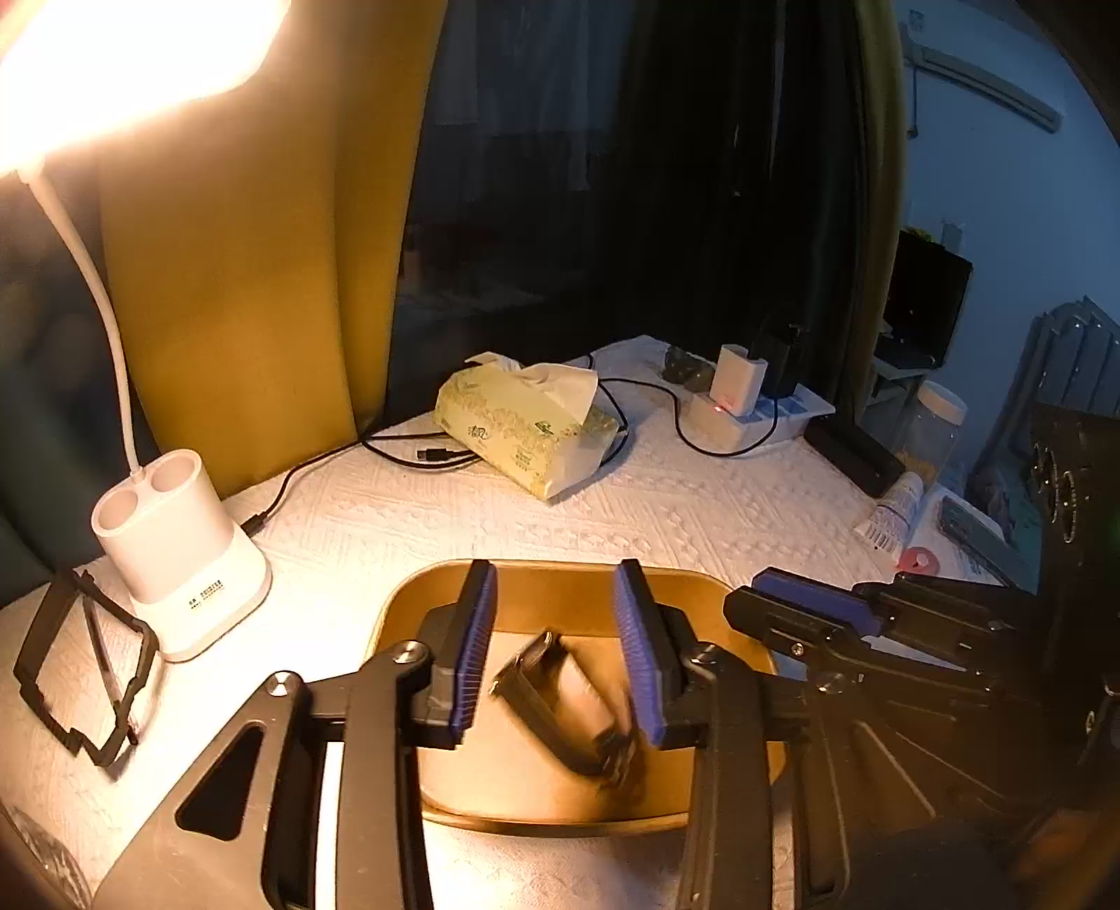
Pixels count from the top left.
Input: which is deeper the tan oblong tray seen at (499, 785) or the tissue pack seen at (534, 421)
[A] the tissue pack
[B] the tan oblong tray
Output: A
